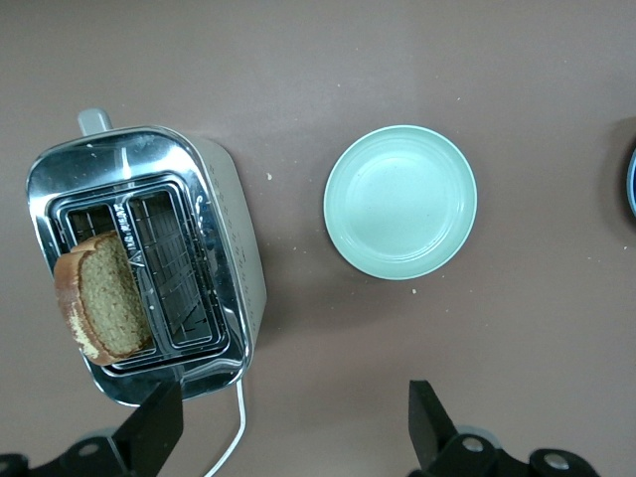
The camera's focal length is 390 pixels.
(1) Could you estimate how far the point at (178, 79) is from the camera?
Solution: 47.4 centimeters
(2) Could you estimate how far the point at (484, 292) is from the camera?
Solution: 55.1 centimeters
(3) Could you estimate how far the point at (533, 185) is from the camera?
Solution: 52.4 centimeters
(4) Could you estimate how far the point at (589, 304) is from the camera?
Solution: 56.3 centimeters
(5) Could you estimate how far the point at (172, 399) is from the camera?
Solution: 14.2 centimeters
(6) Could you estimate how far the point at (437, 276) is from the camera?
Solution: 54.2 centimeters
